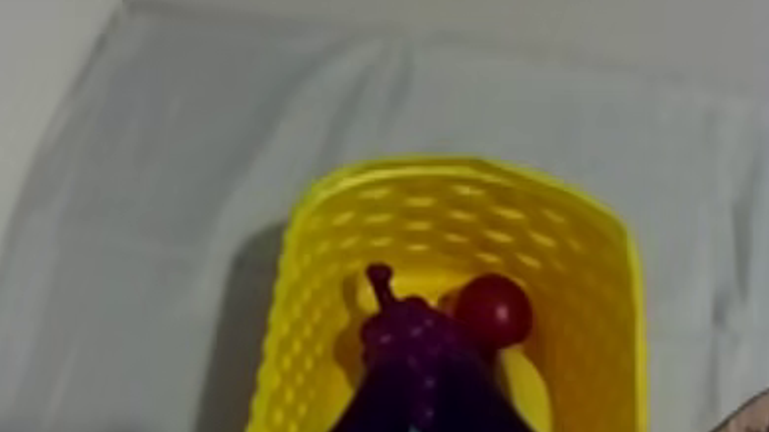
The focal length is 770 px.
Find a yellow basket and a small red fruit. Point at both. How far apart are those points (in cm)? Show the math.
Yellow basket: at (454, 217), depth ≈ 46.3 cm
Small red fruit: at (495, 316), depth ≈ 45.9 cm
Offset in the image plane ≈ 6.5 cm
Depth offset = 46.3 - 45.9 = 0.4 cm
Total distance = √(offset in the image plane² + depth offset²) = √(6.5² + 0.4²) = 6.5 cm
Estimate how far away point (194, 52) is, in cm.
60.5
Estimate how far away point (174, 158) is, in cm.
54.8
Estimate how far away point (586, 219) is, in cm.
42.8
